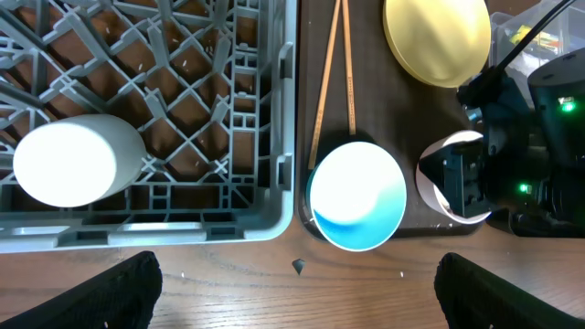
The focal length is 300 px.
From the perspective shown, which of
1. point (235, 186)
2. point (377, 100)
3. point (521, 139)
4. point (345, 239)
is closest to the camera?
point (521, 139)

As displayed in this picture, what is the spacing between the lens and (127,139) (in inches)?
9.28

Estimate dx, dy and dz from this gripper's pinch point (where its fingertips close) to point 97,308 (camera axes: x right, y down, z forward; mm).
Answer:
(-46, 1, -25)

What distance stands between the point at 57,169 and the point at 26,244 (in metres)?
0.05

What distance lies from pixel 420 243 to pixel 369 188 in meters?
0.12

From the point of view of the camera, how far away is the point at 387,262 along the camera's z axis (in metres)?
0.39

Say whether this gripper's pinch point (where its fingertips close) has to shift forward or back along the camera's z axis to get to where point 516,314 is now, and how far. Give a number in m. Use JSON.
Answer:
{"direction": "back", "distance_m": 0.035}

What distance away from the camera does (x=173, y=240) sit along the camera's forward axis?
0.701 ft

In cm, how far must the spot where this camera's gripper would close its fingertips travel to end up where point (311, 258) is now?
27.3

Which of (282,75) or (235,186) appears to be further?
(235,186)

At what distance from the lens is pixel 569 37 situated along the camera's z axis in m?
0.50

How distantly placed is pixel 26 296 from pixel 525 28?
0.69 m

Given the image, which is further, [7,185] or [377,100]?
[377,100]

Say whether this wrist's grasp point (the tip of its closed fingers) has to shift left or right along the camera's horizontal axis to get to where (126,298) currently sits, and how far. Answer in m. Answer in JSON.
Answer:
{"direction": "left", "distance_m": 0.046}

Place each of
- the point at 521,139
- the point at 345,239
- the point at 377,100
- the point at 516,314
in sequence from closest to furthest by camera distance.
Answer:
1. the point at 516,314
2. the point at 521,139
3. the point at 345,239
4. the point at 377,100

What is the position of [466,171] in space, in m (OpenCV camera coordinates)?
(0.152, 0.006, 0.260)

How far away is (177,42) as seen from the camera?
305 millimetres

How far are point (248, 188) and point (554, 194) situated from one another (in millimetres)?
261

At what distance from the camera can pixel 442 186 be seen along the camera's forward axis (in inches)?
12.09

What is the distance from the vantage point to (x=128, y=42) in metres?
0.29

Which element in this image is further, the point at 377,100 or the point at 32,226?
the point at 377,100

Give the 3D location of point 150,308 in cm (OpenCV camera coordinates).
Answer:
(-4.6, 4.6, 9.4)

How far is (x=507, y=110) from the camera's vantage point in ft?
0.83

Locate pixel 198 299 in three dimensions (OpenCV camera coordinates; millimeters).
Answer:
(-102, 143, 313)

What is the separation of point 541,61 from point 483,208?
0.36 meters

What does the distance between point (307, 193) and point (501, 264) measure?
0.36 meters

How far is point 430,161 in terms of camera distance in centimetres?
33.8
